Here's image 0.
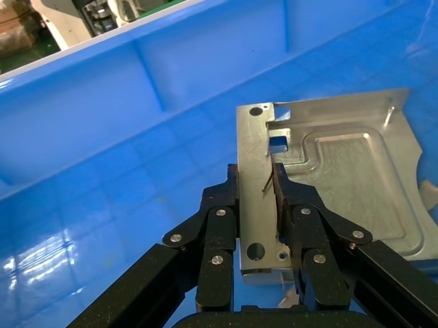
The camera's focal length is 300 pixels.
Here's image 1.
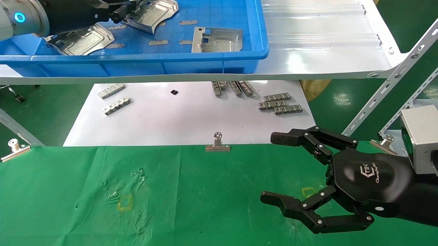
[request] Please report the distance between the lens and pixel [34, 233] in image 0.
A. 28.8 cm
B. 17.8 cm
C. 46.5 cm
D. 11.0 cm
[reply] A. 28.8 cm
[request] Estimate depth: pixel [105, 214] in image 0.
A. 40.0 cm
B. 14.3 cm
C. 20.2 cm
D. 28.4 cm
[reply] D. 28.4 cm
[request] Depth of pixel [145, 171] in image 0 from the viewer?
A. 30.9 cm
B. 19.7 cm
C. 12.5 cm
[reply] A. 30.9 cm
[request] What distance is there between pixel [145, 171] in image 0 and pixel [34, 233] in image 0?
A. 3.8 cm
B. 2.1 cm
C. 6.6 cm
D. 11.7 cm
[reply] D. 11.7 cm
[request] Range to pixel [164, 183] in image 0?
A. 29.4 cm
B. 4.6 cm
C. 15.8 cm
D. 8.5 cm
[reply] A. 29.4 cm
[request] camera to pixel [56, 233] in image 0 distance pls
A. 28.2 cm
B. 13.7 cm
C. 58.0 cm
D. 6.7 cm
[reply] A. 28.2 cm
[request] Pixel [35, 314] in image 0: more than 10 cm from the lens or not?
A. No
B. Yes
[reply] B. Yes
